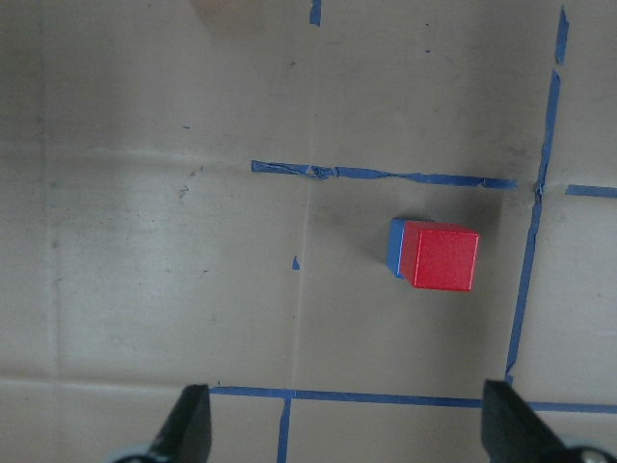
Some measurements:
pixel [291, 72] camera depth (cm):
43
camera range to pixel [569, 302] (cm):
47
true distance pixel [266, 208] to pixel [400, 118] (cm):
16
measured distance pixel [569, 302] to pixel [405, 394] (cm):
20
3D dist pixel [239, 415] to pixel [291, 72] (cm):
36
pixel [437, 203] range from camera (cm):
45
